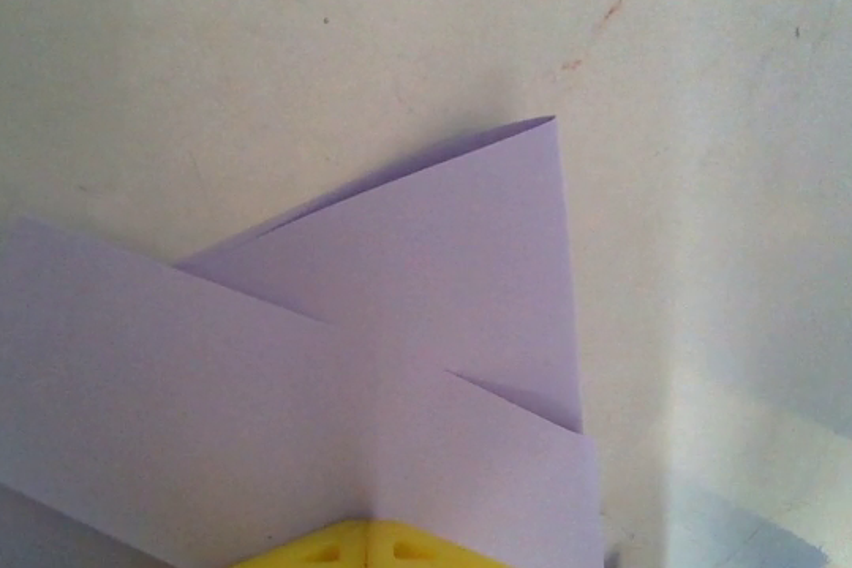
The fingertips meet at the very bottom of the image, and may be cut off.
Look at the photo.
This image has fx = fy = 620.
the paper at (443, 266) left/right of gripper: Right.
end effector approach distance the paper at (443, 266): 11 mm.
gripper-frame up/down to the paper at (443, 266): Up: 42 mm.
